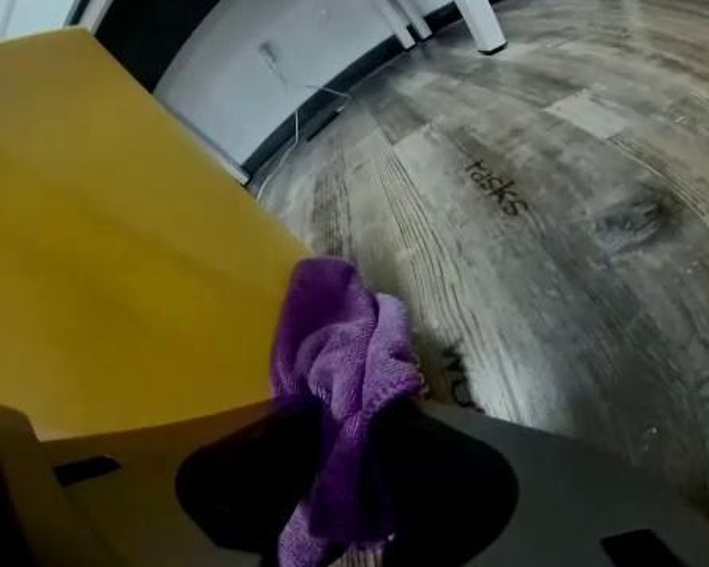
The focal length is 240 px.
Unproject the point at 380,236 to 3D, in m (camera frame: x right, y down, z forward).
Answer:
(0.031, -0.056, 0.281)

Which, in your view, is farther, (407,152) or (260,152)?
(260,152)

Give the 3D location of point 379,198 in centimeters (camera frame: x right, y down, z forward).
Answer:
(3.5, -11.9, 32.5)

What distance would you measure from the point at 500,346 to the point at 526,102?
329 mm

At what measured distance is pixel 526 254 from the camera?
0.16 metres

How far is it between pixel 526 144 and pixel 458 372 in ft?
0.82

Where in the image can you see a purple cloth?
[344,377]

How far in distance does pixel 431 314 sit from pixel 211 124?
144.0cm

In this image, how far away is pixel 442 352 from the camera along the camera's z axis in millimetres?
171

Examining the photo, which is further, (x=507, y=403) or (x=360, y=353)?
(x=507, y=403)

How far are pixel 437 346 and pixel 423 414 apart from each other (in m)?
0.11

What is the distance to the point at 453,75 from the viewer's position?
409 millimetres

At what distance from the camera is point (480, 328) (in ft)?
0.53

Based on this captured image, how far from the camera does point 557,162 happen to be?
17.5 centimetres

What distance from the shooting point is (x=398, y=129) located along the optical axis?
41.1 cm

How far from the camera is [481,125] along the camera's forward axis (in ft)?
0.88

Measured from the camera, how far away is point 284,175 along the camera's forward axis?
76.8cm

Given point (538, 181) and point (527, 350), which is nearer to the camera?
point (527, 350)
